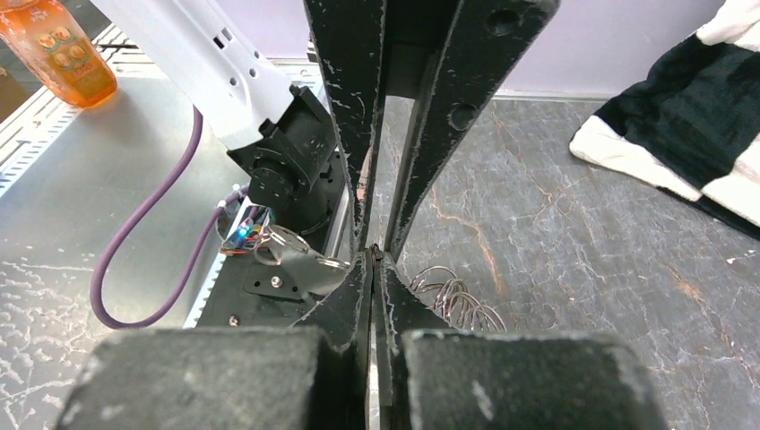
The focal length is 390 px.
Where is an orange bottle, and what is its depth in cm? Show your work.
Pixel: (43, 35)
Edges: (31, 71), (78, 26)
Span in the image = √((78 - 31)² + (71 - 26)²) = 65 px
Actual span ≈ 9.3 cm
Distance from the camera = focal length × actual span / span in the image = 390 × 9.3 / 65 = 55.8 cm
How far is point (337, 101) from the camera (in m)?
0.120
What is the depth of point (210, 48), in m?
0.266
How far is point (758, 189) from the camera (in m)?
0.357
